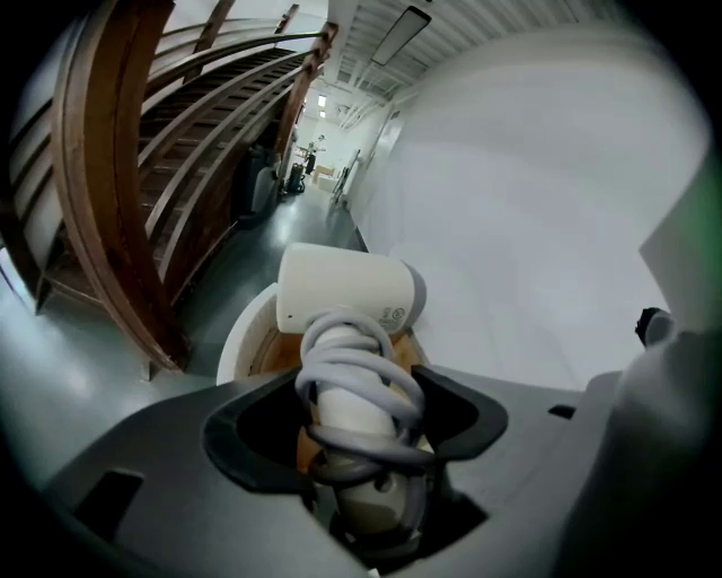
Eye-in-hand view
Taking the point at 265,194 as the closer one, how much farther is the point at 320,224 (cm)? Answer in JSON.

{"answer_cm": 81}

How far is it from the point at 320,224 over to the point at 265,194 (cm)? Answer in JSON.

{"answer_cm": 91}

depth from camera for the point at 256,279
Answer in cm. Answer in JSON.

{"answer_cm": 115}

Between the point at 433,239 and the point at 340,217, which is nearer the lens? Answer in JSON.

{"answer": "point at 433,239"}

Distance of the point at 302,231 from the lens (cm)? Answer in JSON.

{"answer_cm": 192}

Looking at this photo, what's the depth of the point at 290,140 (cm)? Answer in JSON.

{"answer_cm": 166}

